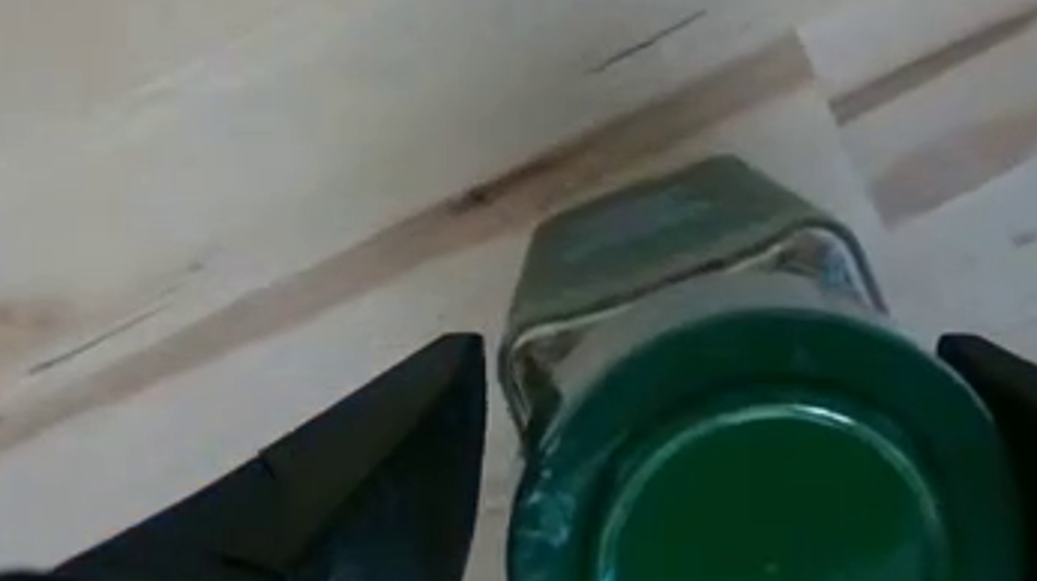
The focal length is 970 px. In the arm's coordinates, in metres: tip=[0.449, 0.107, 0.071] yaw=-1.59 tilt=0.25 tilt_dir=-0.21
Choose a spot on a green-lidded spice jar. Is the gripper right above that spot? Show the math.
Green-lidded spice jar: pixel (762, 519)
Where the gripper would land: (717, 374)
Error right in the image ≈ 0.000 m
Error up in the image ≈ -0.005 m
Image right, in the arm's axes = (cos(yaw), sin(yaw)) = (cos(-1.59), sin(-1.59)) = (-0.019, -1.000)
Image up, in the arm's axes = (-sin(yaw), cos(yaw)) = (1.000, -0.019)
Move = error right * image right + error up * image up = 0.000 * (-0.019, -1.000) + (-0.005) * (1.000, -0.019) = (-0.005, 0.000) m
Target = tip + move = (0.449, 0.107) + (-0.005, 0.000) = (0.444, 0.107) m
Distance to move = sqrt((-0.005)^2 + 0.000^2) = 0.005 m
Lined up (within 0.02 m)? 0.005 < 0.02, so yes
